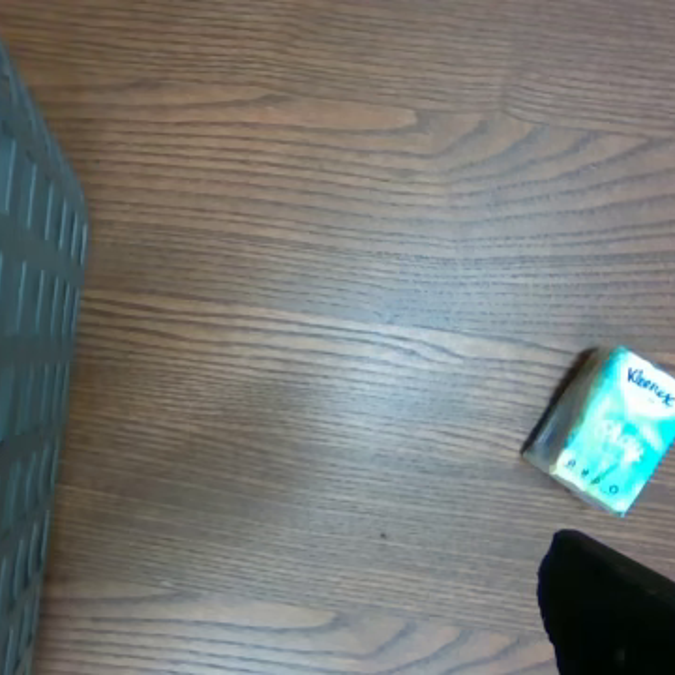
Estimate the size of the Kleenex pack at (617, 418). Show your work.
True size ≈ 7.5 cm
Endpoints: (571, 488), (652, 366)
Size in the image = √((652 - 571)² + (488 - 366)²) = 146 px
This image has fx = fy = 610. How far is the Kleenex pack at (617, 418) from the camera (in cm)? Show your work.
Distance = focal length × true size / size in the image = 610 × 7.5 / 146 = 31.3 cm
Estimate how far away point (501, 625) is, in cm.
33.4
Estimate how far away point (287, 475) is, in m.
0.339
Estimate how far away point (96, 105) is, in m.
0.347
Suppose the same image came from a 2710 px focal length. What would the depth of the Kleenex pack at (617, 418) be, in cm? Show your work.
Distance = focal length × true size / size in the image = 2710 × 7.5 / 146 = 139.2 cm
